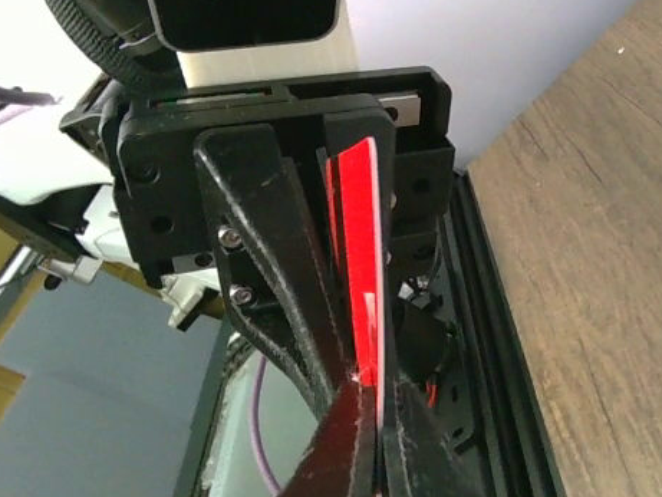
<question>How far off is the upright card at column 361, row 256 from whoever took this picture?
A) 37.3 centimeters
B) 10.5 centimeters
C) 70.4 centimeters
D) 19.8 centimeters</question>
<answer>B</answer>
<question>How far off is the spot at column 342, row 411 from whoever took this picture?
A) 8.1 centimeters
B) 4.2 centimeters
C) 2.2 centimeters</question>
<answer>A</answer>
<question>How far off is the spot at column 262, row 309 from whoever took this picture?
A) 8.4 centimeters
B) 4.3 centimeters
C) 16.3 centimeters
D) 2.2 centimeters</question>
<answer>C</answer>
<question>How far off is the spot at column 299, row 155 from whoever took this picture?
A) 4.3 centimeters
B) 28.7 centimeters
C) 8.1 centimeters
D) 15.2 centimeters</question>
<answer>D</answer>
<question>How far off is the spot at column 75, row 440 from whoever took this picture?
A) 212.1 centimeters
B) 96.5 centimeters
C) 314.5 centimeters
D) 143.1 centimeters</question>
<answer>C</answer>
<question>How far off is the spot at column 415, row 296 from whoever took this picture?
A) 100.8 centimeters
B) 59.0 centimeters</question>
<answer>B</answer>
